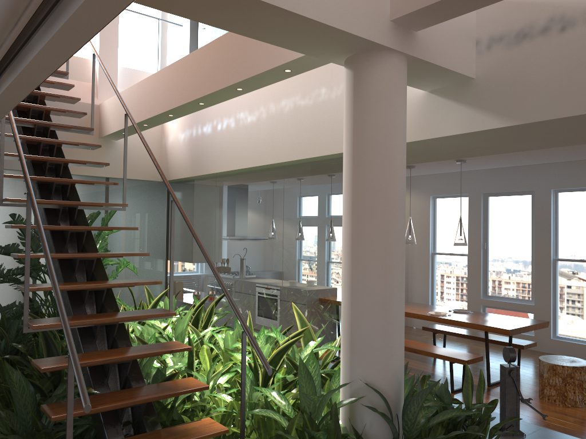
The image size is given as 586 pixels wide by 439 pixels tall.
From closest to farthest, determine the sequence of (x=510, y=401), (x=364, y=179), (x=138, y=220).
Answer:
(x=364, y=179) < (x=510, y=401) < (x=138, y=220)

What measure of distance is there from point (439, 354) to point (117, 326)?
147 inches

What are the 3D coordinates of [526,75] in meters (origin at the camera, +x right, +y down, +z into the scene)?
(1.25, -0.77, 2.72)

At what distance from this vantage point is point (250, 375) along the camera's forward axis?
3.07 meters

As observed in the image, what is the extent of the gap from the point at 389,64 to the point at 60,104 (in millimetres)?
4317

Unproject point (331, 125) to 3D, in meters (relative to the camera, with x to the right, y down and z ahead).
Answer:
(0.29, -0.72, 3.91)

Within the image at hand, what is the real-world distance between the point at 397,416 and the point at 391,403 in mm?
78

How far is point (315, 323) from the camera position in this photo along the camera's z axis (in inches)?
165

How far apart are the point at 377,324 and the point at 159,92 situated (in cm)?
309

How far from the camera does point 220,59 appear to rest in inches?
147

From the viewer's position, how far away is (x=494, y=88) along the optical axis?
113 inches

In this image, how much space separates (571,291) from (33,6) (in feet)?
24.5

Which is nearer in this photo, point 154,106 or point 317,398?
point 317,398

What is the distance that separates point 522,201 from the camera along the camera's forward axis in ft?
25.1

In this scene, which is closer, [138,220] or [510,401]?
[510,401]

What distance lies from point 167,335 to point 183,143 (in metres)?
2.35

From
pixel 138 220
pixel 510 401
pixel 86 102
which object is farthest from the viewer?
pixel 138 220

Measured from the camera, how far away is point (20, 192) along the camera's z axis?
5383 millimetres

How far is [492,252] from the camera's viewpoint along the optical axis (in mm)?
7997

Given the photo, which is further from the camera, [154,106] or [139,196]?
[139,196]

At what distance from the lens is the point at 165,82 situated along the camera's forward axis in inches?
176

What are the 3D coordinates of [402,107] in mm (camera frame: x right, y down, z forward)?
(554, -569, 2566)

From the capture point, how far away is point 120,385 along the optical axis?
8.92 ft
